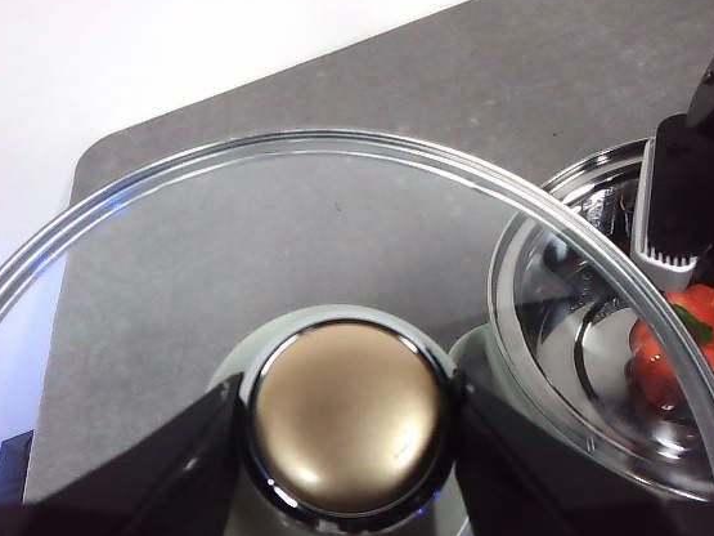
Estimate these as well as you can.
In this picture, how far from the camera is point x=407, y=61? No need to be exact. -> ~30 in.
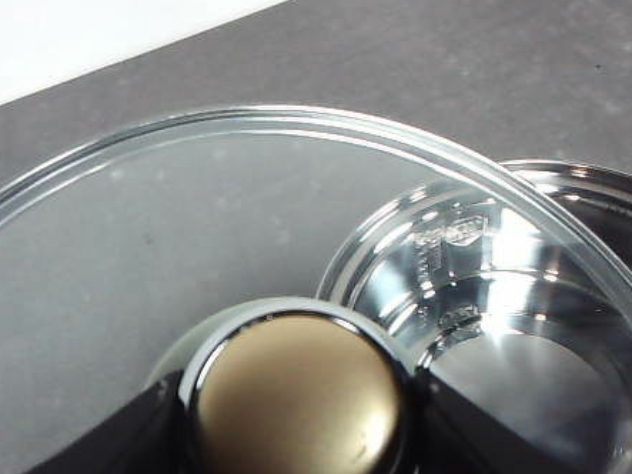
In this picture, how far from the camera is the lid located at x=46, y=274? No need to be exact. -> ~23 in.
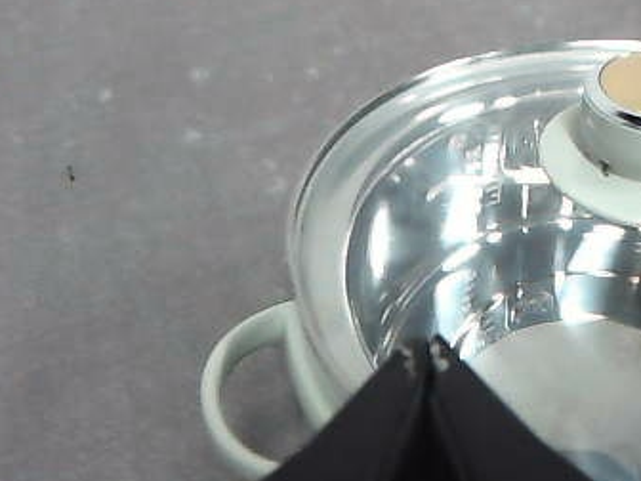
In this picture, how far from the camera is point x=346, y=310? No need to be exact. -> ~11 in.
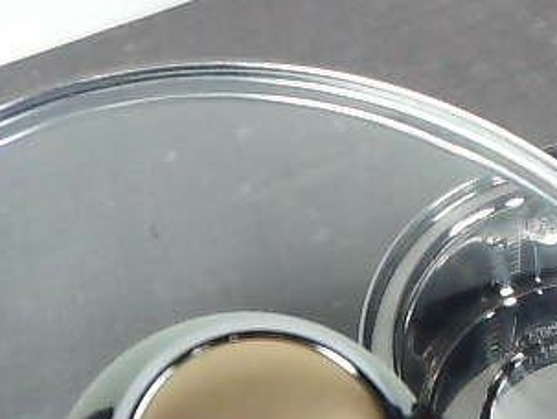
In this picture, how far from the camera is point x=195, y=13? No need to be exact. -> ~33 in.
